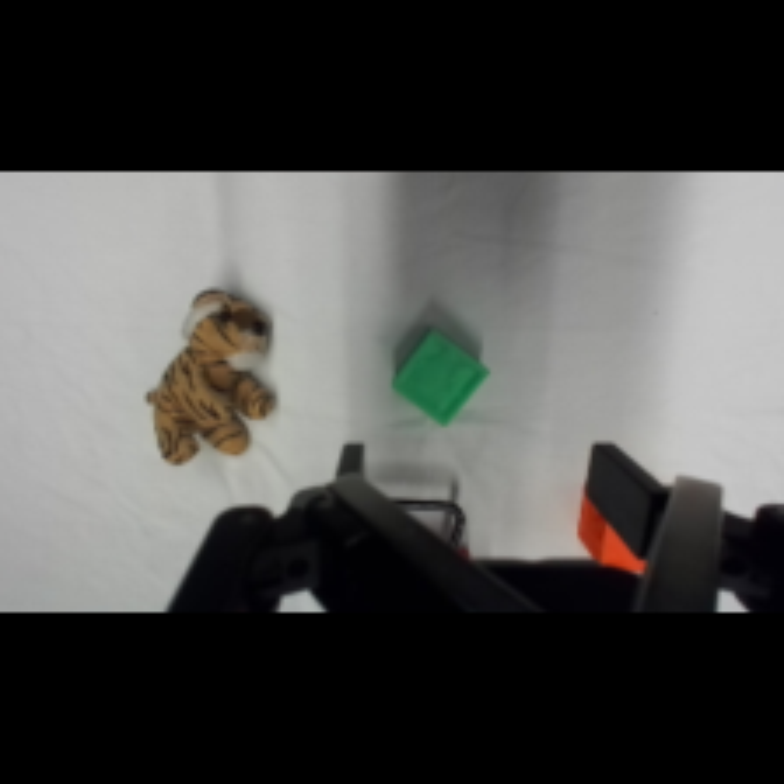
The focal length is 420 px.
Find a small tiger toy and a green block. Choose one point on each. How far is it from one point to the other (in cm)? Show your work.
Small tiger toy: at (211, 393), depth ≈ 32.7 cm
Green block: at (439, 376), depth ≈ 34.8 cm
Difference in the image plane ≈ 17.8 cm
Depth difference = 34.8 - 32.7 = 2.1 cm
Distance = √(difference in the image plane² + depth difference²) = √(17.8² + 2.1²) = 17.9 cm
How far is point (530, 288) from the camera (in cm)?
36.5
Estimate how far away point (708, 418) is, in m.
0.384
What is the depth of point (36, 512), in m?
0.427
